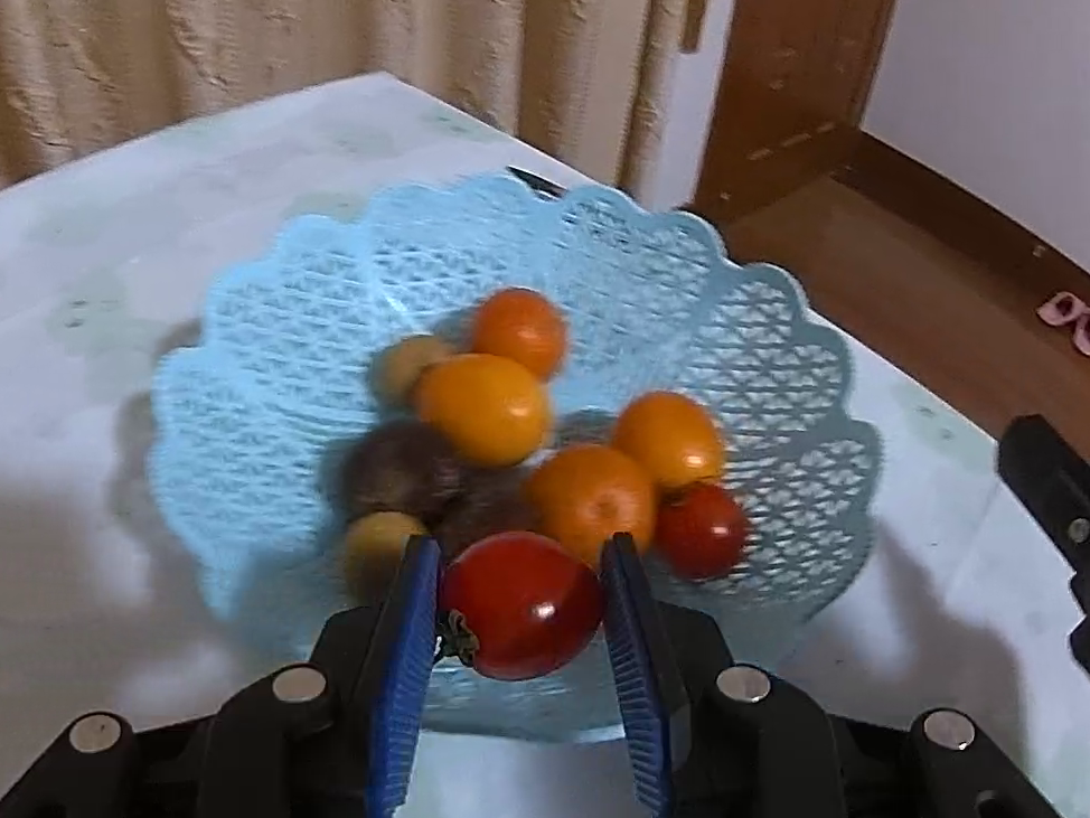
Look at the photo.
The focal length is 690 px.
From the image, the width of the red tomato at x=528, y=601 is estimated at 23 millimeters.
When the red tomato at x=528, y=601 and the light blue lattice basket at x=255, y=410 are compared by camera distance, the farther is the light blue lattice basket.
The distance from the light blue lattice basket at x=255, y=410 to the red tomato at x=528, y=601 is 141 millimeters.
